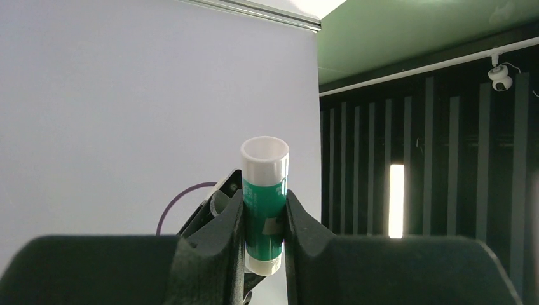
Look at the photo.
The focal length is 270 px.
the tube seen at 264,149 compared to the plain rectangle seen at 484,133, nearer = tube
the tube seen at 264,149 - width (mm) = 17
